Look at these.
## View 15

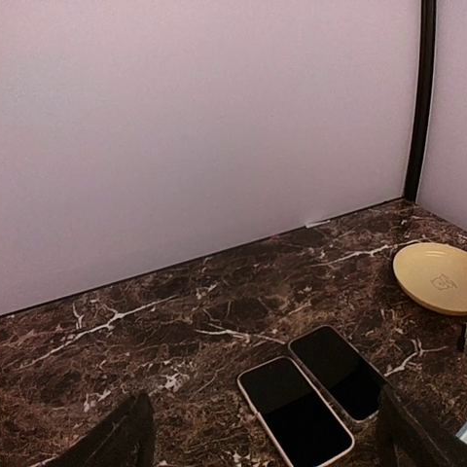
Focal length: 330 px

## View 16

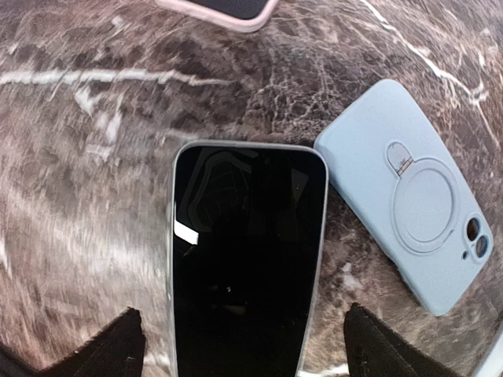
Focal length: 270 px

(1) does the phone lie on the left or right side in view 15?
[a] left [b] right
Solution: b
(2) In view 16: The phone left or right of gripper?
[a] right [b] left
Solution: a
